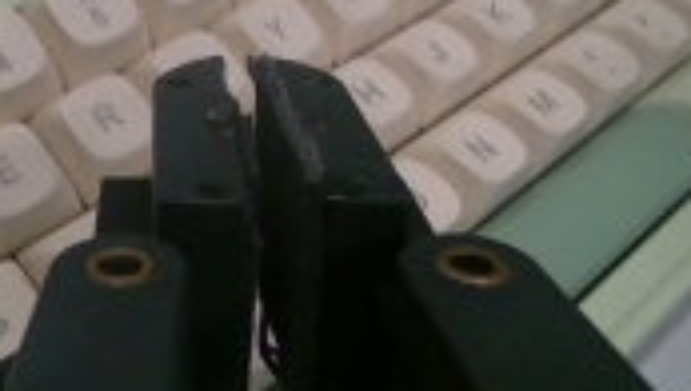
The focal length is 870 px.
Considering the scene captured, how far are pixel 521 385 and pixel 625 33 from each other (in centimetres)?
14.0

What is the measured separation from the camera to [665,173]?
17.2 centimetres

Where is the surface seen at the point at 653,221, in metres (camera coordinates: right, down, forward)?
(0.052, 0.004, 0.168)

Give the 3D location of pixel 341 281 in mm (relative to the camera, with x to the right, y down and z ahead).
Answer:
(-1, 7, 76)

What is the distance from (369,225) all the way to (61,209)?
0.216 feet

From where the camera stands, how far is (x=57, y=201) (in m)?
0.124

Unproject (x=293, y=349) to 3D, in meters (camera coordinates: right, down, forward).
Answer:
(-0.005, 0.014, 0.081)

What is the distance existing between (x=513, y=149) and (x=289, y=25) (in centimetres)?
4.4

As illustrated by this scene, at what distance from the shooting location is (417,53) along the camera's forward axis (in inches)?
6.42

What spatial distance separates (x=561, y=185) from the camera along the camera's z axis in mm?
162

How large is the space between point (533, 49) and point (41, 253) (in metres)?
0.107

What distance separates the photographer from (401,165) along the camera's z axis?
14.9cm

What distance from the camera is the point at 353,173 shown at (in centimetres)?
7.8

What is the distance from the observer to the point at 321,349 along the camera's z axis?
0.254ft

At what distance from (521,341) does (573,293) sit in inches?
3.55

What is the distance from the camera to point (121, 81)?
0.448ft

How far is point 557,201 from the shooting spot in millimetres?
159
